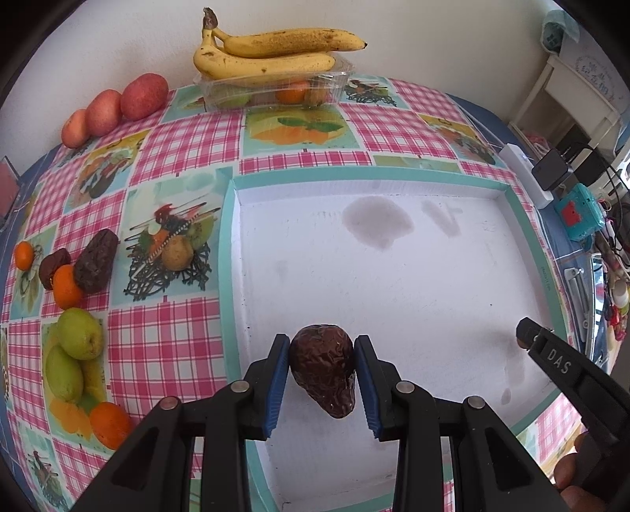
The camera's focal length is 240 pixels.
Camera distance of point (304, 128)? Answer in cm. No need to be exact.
22 centimetres.
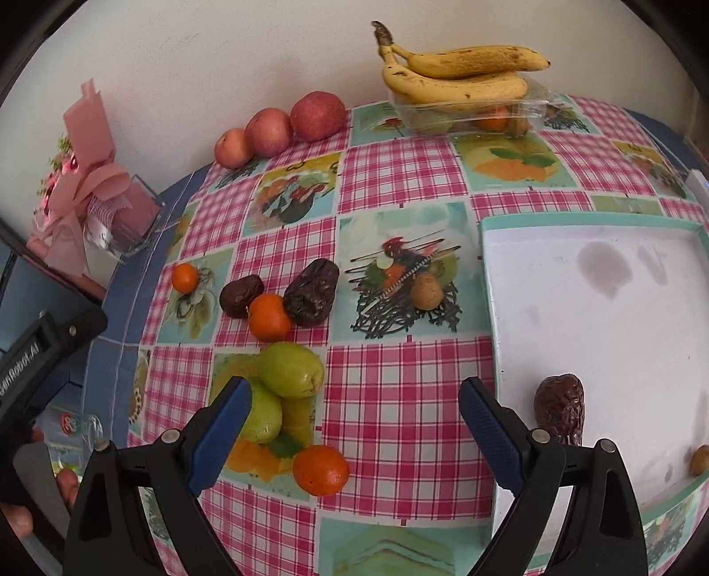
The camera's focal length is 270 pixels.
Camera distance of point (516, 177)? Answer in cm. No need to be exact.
20 centimetres.
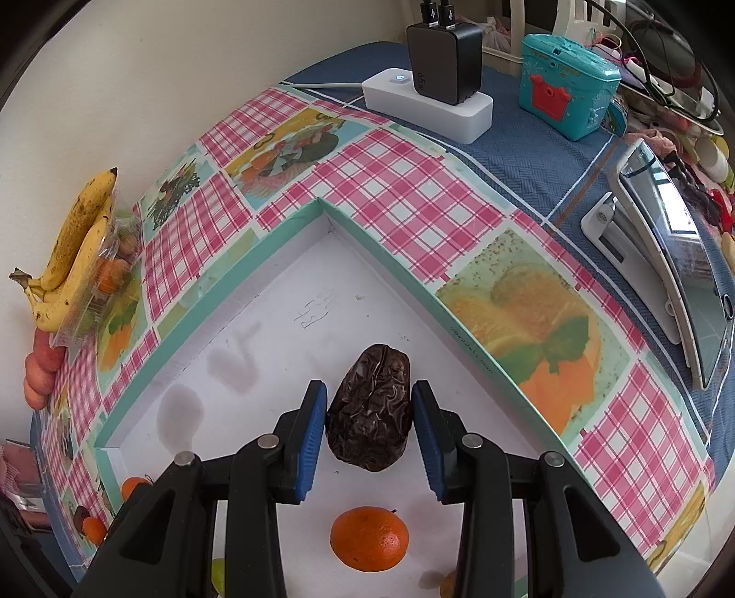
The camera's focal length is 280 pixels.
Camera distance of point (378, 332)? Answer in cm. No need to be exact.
15 centimetres.
